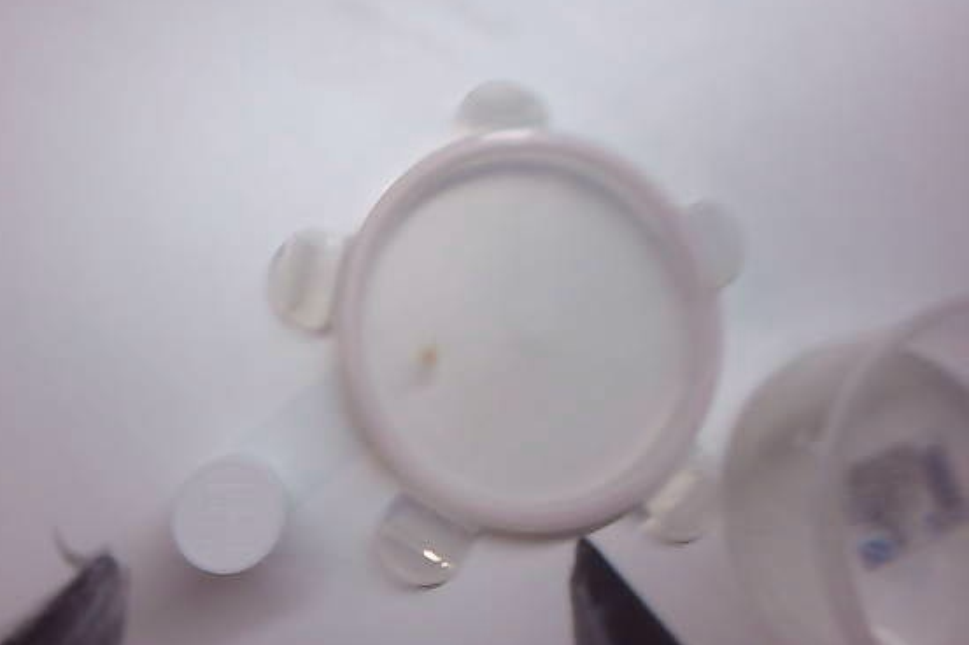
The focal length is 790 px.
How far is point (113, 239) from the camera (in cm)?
29.7
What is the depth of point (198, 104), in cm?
31.1
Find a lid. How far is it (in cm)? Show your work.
Pixel: (526, 319)
Opposite edges: (527, 132), (527, 531)
Size in pixels = 531 - 132 = 399 px
Real size: about 16.0 cm
Distance from the camera = focal length * real size / size in pixels = 790 * 16.0 / 399 = 31.7 cm
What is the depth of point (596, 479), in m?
0.31
